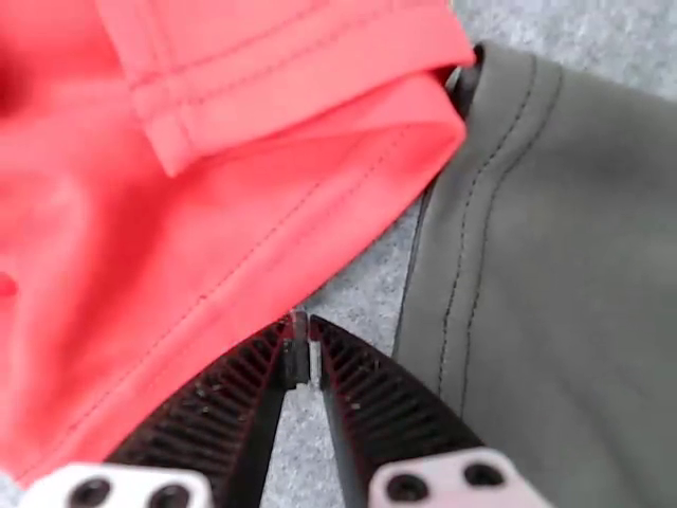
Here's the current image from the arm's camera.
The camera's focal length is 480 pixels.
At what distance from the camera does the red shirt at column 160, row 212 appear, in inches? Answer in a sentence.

Looking through the camera, the red shirt at column 160, row 212 is about 4.6 inches away.

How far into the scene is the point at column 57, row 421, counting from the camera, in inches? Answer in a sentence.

Looking through the camera, the point at column 57, row 421 is about 5.0 inches away.

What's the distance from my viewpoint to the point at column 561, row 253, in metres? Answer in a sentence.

The camera sees the point at column 561, row 253 at a depth of 0.127 metres.

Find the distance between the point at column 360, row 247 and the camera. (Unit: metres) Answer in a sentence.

From where the picture was taken, the point at column 360, row 247 is about 0.116 metres away.

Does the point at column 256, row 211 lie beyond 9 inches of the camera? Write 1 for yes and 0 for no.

0

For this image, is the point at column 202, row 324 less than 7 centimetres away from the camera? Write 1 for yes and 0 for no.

0

